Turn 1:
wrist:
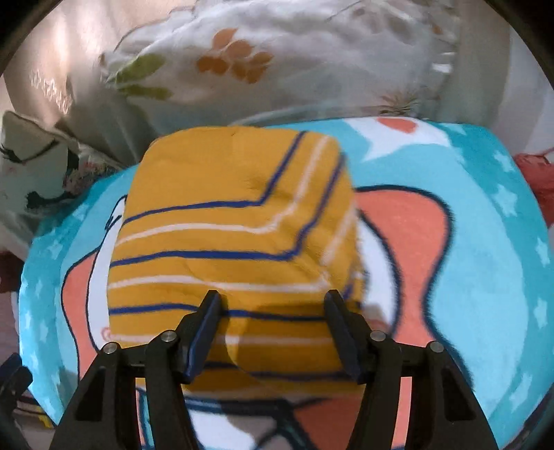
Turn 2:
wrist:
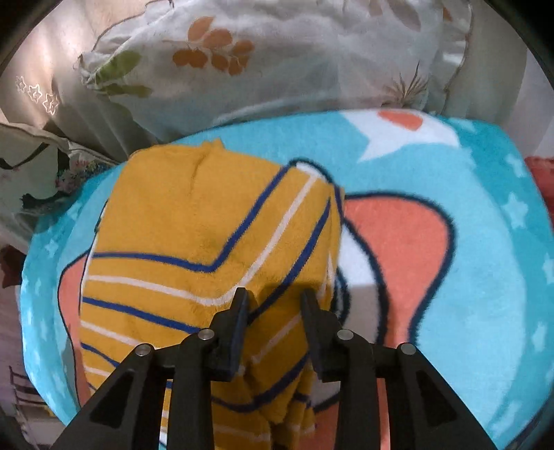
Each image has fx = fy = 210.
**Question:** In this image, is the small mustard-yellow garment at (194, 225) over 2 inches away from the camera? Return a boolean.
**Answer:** true

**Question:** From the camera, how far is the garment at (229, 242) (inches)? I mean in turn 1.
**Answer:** ~5.4 inches

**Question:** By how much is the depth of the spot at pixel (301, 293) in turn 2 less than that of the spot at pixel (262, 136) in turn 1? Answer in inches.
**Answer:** 2.6 inches

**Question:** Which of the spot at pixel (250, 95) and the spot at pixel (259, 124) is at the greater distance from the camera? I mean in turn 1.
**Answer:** the spot at pixel (259, 124)

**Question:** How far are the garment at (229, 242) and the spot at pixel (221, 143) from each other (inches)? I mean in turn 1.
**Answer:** ~4.2 inches

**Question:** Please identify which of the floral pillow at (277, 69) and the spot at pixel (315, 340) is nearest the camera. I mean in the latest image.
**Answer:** the spot at pixel (315, 340)

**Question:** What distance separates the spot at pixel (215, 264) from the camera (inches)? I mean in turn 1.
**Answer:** ~5.2 inches

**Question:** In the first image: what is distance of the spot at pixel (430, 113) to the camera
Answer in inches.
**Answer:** ~9.2 inches

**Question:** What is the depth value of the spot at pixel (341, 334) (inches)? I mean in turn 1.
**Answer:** ~3.3 inches

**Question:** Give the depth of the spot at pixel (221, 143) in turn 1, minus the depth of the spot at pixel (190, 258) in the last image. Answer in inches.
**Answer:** 2.2 inches

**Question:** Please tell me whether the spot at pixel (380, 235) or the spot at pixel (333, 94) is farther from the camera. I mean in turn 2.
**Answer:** the spot at pixel (333, 94)

